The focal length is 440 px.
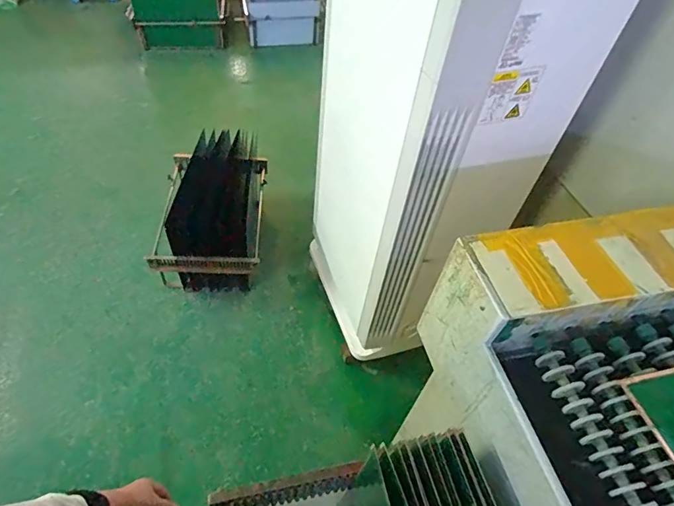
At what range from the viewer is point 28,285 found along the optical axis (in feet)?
5.97

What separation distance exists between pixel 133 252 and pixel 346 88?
1.19 m

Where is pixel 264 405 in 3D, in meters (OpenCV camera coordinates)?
(-0.263, 0.546, 1.569)

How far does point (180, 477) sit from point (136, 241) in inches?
43.17

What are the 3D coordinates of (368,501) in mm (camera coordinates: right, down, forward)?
(62, 513, 919)

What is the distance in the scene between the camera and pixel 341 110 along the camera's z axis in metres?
1.65

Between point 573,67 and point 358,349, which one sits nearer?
point 573,67

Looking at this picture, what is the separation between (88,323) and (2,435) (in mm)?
468

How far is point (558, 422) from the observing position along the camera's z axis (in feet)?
1.98

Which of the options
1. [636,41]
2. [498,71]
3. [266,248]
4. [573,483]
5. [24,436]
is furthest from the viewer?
[266,248]

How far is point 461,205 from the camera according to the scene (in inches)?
43.03

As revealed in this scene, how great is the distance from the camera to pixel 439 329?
2.522 ft

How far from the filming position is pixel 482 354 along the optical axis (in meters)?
0.64

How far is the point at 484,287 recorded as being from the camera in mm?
615

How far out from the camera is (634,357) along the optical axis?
0.64 meters

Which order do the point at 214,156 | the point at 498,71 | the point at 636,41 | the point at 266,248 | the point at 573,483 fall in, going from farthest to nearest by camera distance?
the point at 266,248 > the point at 214,156 > the point at 636,41 > the point at 498,71 > the point at 573,483

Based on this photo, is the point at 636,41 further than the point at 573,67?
Yes

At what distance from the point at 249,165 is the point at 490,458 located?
4.993ft

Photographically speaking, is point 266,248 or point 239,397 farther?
point 266,248

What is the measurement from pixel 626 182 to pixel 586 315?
1.856 ft

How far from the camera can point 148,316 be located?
5.770 feet

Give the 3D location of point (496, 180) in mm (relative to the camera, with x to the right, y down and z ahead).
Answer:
(369, -170, 1054)

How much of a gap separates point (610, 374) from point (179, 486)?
4.240 ft
